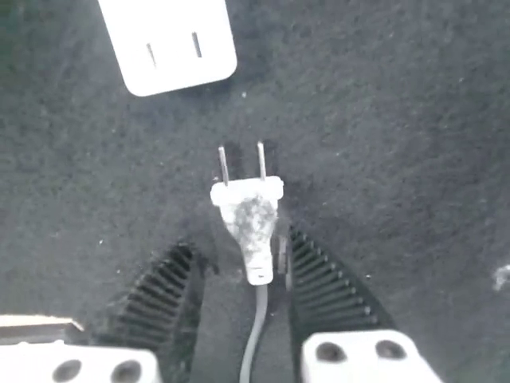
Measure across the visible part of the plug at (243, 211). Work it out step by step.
True size ≈ 2.0 cm
Opposite edges: (219, 209), (277, 216)
Size in pixels = √((277 − 219)² + (216 − 209)²) = 58 px
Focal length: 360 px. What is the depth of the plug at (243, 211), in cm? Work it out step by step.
Depth = focal length × true size / size in pixels = 360 × 2.0 / 58 = 12.4 cm
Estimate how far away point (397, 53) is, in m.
0.11
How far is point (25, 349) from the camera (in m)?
0.15
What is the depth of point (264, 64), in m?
0.11
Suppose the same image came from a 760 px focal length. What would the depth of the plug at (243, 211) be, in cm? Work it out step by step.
Depth = focal length × true size / size in pixels = 760 × 2.0 / 58 = 26.2 cm
